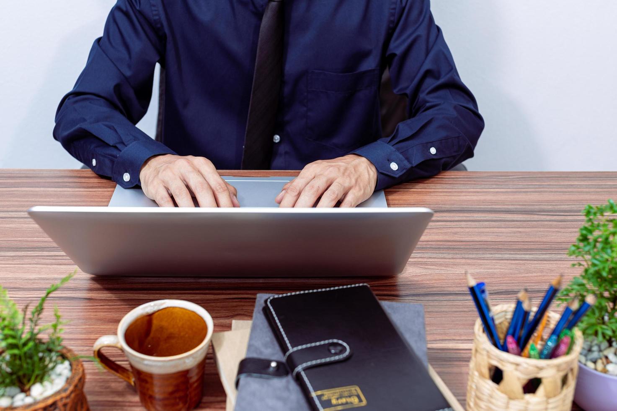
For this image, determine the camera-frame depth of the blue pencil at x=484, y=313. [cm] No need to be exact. 64cm.
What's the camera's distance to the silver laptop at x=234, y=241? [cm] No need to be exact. 76cm.
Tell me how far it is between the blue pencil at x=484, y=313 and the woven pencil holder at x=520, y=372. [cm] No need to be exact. 5cm.
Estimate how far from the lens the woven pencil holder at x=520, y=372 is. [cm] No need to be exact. 63cm.
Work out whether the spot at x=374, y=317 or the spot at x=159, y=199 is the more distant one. The spot at x=159, y=199.
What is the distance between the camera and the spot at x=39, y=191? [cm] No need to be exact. 102cm.
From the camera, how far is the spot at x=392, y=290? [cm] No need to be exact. 83cm.
